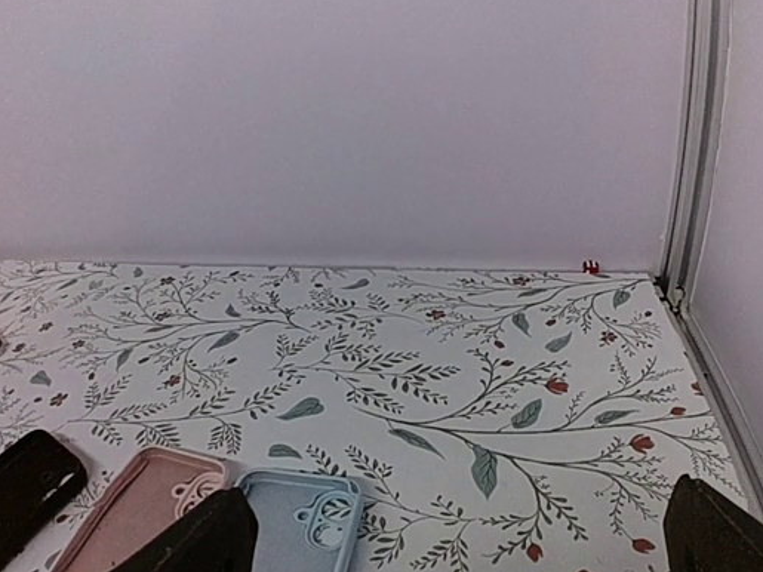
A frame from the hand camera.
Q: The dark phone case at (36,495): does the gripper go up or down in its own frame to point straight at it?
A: down
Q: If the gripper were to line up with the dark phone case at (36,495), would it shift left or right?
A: left
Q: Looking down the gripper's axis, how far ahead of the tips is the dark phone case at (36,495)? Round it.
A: roughly 8 cm
